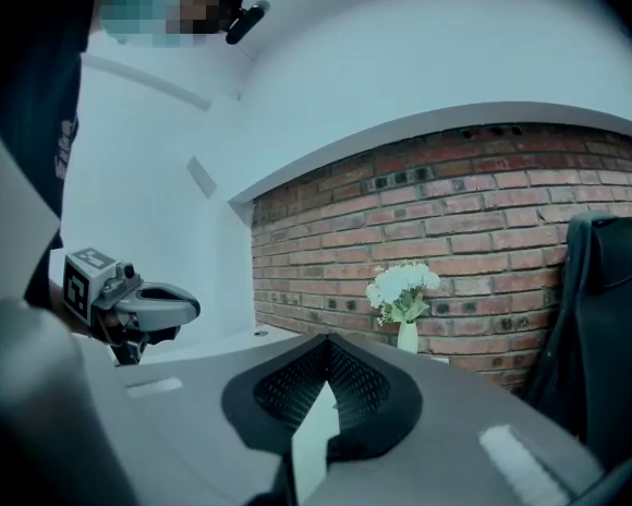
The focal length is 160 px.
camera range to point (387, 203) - 0.488 m
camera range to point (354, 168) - 0.559 m
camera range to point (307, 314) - 0.652 m
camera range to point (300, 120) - 0.515 m
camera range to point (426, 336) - 0.391 m
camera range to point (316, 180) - 0.660 m
